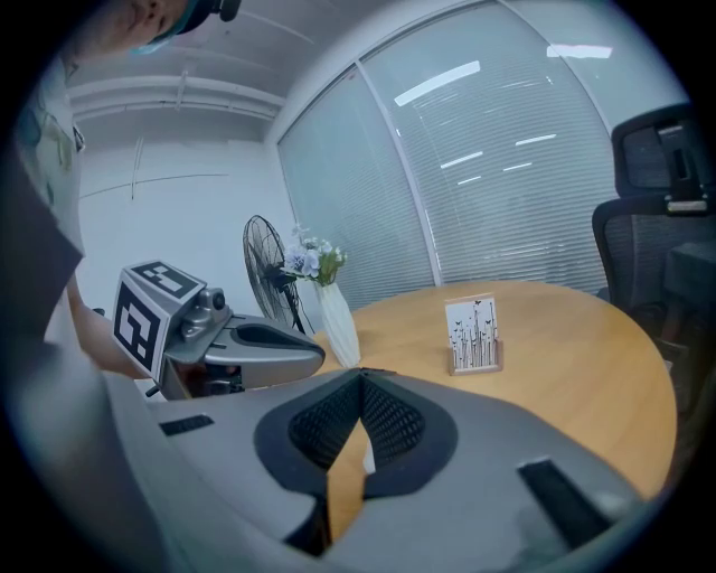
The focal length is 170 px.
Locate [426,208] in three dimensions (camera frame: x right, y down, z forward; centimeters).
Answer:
(36.1, -39.3, 81.3)

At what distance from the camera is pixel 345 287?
1311 mm

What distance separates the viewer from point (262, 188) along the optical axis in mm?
1449

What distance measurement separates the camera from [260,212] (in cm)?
141.7

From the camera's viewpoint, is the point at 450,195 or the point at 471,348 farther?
the point at 450,195

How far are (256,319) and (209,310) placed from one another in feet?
0.195

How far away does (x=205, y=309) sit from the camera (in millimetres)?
124

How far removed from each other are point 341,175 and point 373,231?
0.470 m

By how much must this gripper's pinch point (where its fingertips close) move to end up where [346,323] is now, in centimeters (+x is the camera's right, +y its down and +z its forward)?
(-2.1, 4.1, 27.5)

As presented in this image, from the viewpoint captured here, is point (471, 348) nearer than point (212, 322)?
No

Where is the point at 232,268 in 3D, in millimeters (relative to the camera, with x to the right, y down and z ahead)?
(-1043, -125, 1203)

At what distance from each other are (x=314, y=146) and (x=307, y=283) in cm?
116.9

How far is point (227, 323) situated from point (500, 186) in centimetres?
100.7

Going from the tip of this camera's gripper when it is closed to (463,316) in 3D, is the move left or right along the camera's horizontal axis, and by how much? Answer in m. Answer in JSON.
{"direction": "right", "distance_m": 0.197}

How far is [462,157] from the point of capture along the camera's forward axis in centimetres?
62.0

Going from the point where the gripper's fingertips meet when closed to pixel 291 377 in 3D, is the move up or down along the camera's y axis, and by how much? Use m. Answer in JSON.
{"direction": "down", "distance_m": 0.030}

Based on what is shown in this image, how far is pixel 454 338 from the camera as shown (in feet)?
0.911

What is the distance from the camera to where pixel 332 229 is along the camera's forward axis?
48.53 inches

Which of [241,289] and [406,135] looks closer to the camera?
[406,135]

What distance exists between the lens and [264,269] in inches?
39.77

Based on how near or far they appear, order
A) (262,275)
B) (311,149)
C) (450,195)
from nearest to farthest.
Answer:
(450,195) → (262,275) → (311,149)

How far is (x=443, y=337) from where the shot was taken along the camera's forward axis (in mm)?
401

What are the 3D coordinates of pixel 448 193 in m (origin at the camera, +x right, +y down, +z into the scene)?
(0.447, -0.449, 0.724)

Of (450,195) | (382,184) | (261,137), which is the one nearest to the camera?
(450,195)

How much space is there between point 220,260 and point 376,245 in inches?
49.37

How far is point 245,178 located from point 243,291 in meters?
1.154

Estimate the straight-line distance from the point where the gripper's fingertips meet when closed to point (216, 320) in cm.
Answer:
13.4
